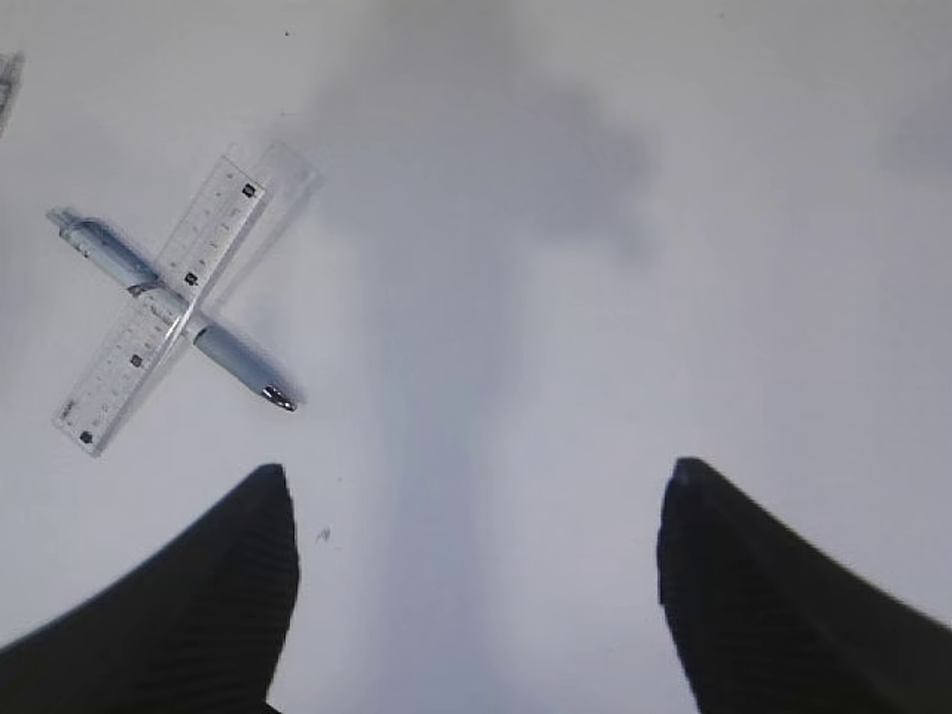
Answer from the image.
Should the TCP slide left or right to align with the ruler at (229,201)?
Relative to my fingers, the ruler at (229,201) is on my left.
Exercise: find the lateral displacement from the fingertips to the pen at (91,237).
Compared with the fingertips, the pen at (91,237) sits off to the side by 17.3 centimetres to the left.
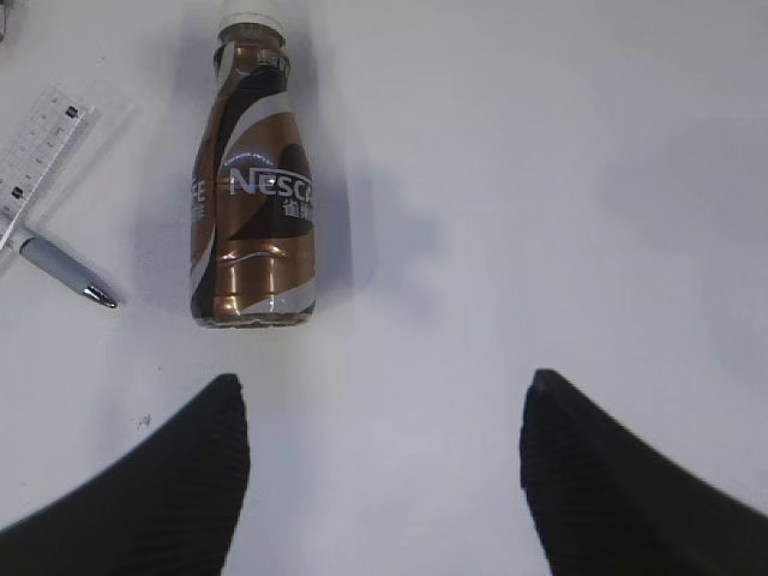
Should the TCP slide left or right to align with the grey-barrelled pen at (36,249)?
Relative to my fingers, the grey-barrelled pen at (36,249) is on my left.
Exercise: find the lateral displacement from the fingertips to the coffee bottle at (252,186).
Compared with the fingertips, the coffee bottle at (252,186) sits off to the side by 5.4 centimetres to the left.
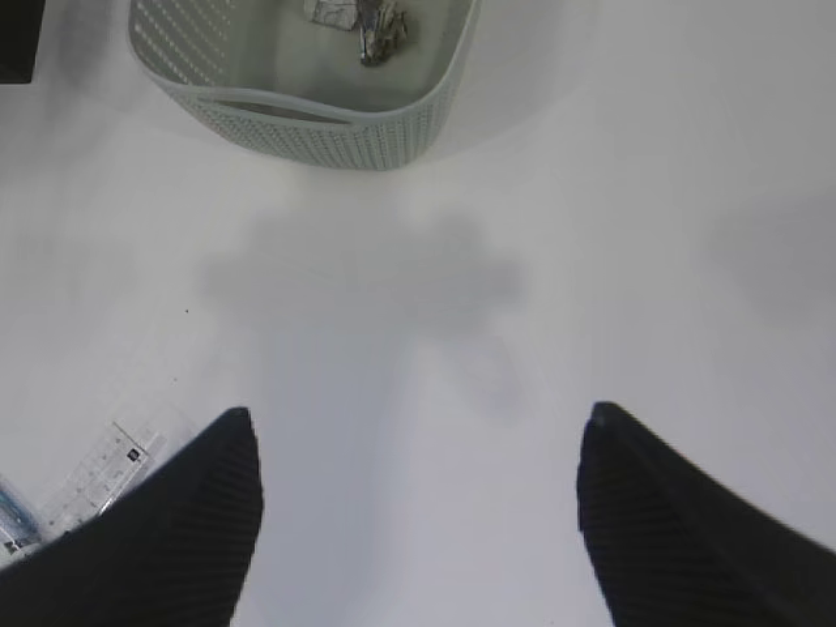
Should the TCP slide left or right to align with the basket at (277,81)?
Relative to my fingers, the basket at (277,81) is on my left.
